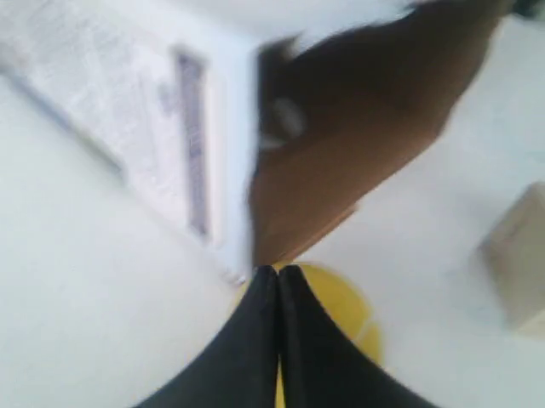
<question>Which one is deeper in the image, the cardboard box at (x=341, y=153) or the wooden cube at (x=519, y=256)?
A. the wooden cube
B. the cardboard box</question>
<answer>B</answer>
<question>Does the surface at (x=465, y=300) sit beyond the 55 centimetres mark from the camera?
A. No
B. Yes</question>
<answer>A</answer>
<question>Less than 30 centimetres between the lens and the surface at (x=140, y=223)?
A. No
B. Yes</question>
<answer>B</answer>
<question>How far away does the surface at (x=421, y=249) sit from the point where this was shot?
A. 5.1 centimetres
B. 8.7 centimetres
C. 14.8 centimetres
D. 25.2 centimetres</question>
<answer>D</answer>
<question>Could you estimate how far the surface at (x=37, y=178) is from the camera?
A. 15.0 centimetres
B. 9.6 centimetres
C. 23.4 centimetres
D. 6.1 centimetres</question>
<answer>C</answer>
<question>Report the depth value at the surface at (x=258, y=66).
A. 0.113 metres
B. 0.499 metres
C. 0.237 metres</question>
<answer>A</answer>
